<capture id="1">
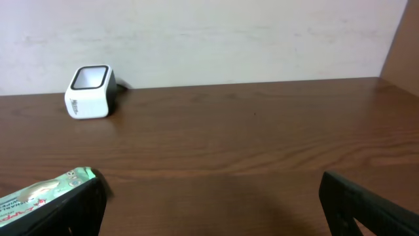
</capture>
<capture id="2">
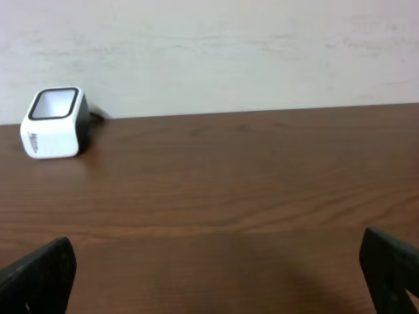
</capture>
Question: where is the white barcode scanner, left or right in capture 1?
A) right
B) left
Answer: B) left

